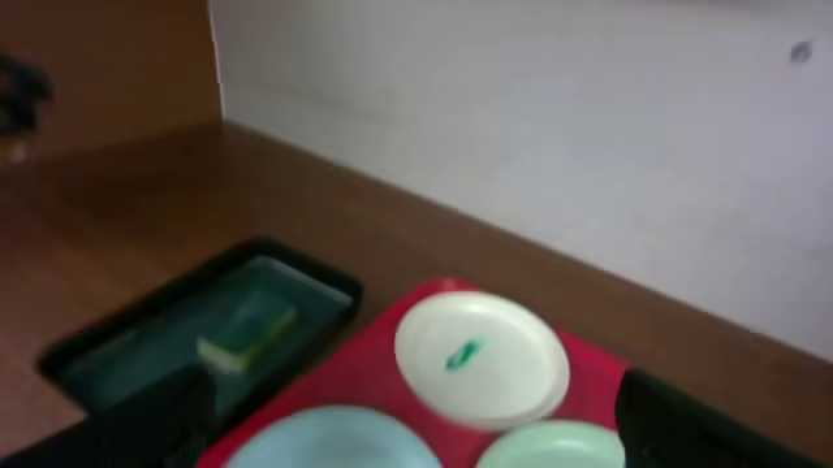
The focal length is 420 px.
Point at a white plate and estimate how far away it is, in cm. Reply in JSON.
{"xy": [482, 358], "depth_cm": 47.5}
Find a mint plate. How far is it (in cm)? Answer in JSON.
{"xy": [560, 446], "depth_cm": 37.9}
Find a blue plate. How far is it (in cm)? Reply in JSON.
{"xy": [331, 440], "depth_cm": 37.1}
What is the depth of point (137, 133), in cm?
92.9
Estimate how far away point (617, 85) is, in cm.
54.8
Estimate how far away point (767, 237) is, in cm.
51.7
